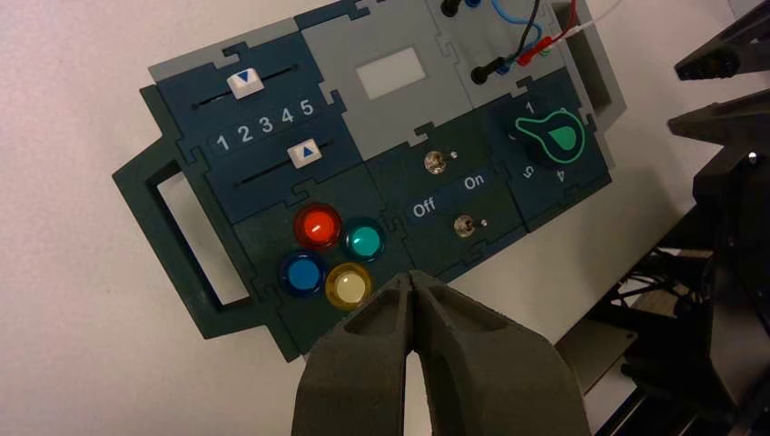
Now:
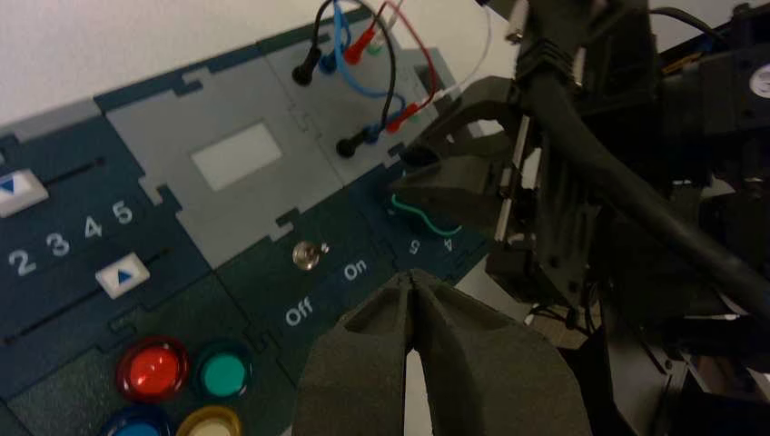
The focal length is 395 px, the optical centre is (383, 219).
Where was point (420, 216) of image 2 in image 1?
[539, 143]
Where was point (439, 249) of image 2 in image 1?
[552, 178]
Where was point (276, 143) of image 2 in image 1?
[421, 65]
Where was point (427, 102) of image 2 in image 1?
[559, 37]
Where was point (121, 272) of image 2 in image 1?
[306, 149]
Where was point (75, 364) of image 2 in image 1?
[270, 210]
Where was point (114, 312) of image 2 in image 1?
[296, 179]
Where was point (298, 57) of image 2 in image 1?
out of view
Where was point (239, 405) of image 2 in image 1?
[371, 267]
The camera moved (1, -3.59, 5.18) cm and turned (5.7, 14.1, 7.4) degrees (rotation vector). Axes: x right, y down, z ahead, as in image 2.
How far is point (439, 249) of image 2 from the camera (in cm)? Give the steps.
Same point in image 1: (552, 178)
Lens distortion: small
Corrected for the turn = (552, 178) rotated by (-5.7, -14.1, -7.4) degrees = (442, 205)
Parallax in y = 205 - 249 = -44 px
Pixels from centre = 205 - 219 = -14 px
Depth = (focal length · move down - pixels from centre · move ahead) / parallax = (395 · (-3.59) - (-14) · 5.18) / (-44) = (-1418.05 - (-72.52)) / (-44) = -1345.53 / (-44) = 30.6 cm
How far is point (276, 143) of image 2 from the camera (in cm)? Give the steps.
Same point in image 1: (421, 65)
Lens distortion: small
Corrected for the turn = (421, 65) rotated by (-5.7, -14.1, -7.4) degrees = (306, 110)
Parallax in y = 110 - 143 = -33 px
Pixels from centre = 110 - 219 = -109 px
Depth = (focal length · move down - pixels from centre · move ahead) / parallax = (395 · (-3.59) - (-109) · 5.18) / (-33) = (-1418.05 - (-564.62)) / (-33) = -853.43 / (-33) = 25.9 cm
